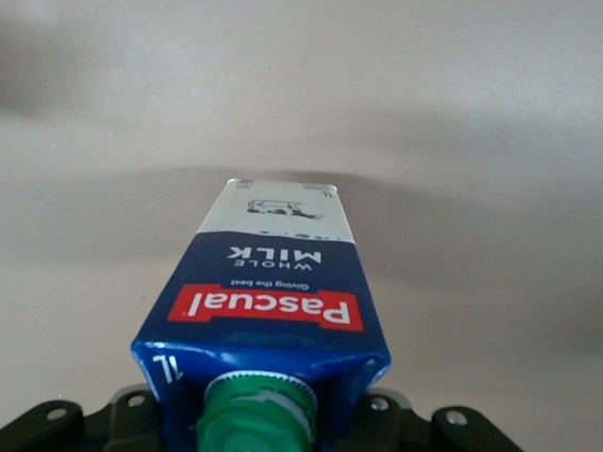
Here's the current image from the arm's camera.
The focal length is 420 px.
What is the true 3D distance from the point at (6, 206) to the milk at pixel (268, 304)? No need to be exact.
approximately 36 cm
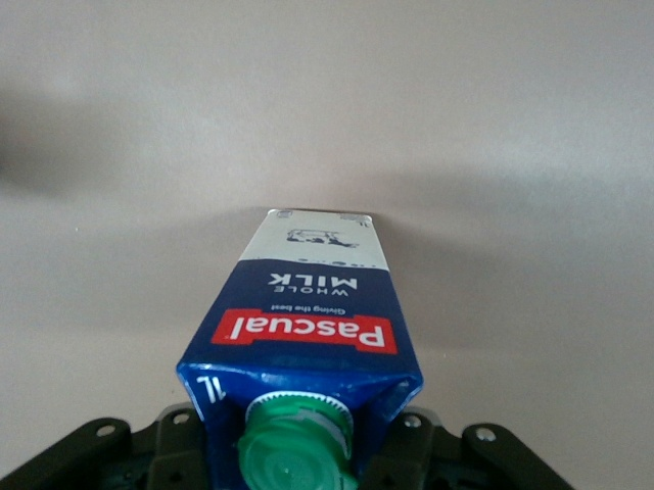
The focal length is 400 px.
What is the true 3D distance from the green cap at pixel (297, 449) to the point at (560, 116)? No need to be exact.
approximately 31 cm
